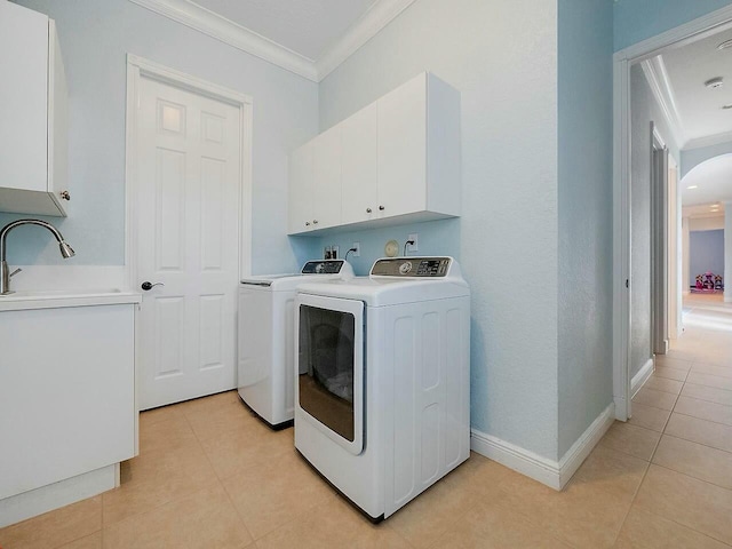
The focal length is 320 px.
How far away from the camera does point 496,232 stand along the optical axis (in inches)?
65.8

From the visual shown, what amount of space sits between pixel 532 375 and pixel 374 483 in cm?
90

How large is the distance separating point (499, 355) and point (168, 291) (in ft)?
7.45

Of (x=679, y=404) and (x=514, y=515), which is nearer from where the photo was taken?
(x=514, y=515)

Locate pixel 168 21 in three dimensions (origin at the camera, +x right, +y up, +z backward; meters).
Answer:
(-1.41, 1.82, -2.26)

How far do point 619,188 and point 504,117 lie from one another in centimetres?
99

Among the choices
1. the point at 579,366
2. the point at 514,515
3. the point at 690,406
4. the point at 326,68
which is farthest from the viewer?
the point at 326,68

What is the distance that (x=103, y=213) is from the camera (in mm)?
2041

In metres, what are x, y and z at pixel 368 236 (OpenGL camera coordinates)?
(0.02, 0.30, -2.51)

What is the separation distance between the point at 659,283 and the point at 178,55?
5026 millimetres

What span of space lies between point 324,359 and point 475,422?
0.95 meters

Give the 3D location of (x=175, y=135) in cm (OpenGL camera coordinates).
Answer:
(-142, 103, -235)

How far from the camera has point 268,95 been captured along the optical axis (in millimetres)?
2754

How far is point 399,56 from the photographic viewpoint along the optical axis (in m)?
2.23

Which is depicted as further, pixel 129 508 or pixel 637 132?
pixel 637 132

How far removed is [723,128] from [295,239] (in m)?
5.45

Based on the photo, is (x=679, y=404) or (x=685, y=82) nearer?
(x=679, y=404)

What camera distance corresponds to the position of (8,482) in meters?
1.21

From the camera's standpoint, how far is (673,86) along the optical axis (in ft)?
10.1

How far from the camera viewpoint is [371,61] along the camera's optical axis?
247 centimetres

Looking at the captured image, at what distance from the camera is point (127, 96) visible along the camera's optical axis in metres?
2.11

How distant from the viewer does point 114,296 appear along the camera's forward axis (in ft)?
4.59

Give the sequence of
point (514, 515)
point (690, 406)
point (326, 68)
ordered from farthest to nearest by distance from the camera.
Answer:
point (326, 68) > point (690, 406) > point (514, 515)
